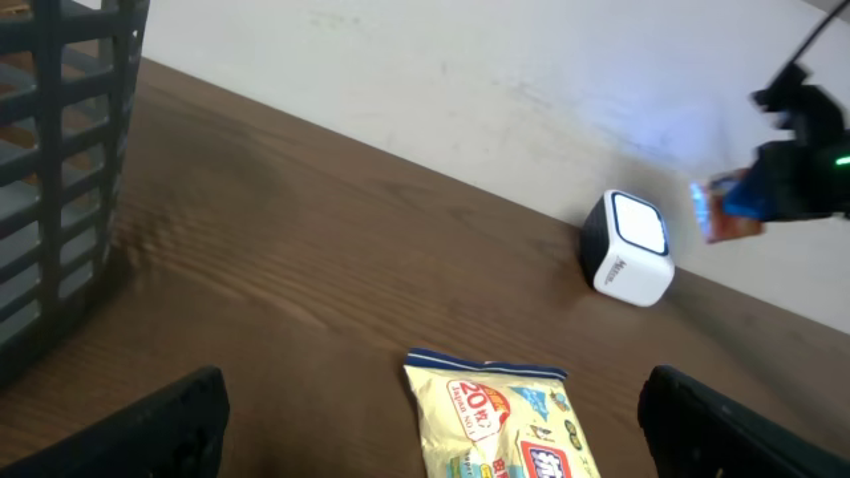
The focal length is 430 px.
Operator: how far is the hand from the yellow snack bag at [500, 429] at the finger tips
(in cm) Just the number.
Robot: 18.1
